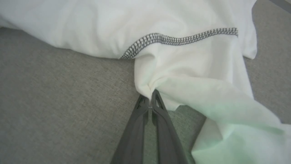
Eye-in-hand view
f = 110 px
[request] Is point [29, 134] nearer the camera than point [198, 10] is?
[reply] Yes
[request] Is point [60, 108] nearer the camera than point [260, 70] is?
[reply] Yes
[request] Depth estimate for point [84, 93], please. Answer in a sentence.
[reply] Point [84, 93] sits about 9.9 centimetres away.
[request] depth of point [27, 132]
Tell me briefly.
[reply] Estimated at 8.7 centimetres.
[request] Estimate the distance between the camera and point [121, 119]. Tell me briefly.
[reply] 9.6 centimetres.
